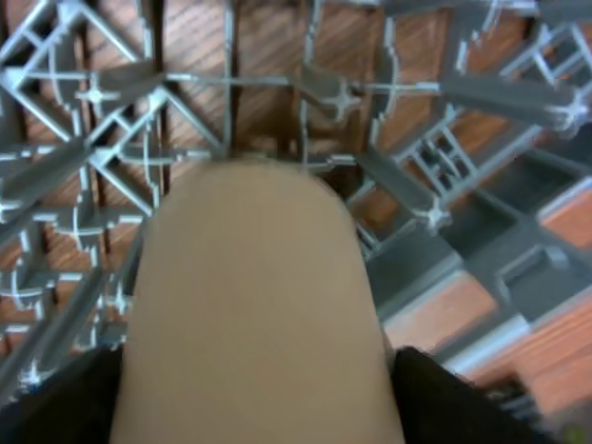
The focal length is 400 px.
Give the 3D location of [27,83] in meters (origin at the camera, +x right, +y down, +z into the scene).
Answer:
(-0.128, -0.067, 0.178)

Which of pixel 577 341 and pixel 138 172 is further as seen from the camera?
pixel 577 341

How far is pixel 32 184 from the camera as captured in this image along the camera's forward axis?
138mm

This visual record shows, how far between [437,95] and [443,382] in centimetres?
15.7

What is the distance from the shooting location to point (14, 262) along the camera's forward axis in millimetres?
217

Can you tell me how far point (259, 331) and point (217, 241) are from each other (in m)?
0.02

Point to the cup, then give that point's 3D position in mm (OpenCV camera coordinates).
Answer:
[252,296], at (-8, 14, 73)

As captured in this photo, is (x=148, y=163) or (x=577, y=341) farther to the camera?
(x=577, y=341)

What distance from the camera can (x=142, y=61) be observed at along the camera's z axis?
168 millimetres

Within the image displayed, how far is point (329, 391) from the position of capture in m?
0.07

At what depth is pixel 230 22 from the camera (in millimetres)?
178

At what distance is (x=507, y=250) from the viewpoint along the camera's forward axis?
176mm

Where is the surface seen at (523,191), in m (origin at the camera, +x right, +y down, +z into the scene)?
(0.099, -0.013, 0.186)

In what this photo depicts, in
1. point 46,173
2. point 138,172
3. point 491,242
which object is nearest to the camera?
point 46,173

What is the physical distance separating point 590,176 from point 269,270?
157 millimetres

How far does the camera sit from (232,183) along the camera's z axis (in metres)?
0.09

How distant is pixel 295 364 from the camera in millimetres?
68

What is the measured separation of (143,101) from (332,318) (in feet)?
0.52
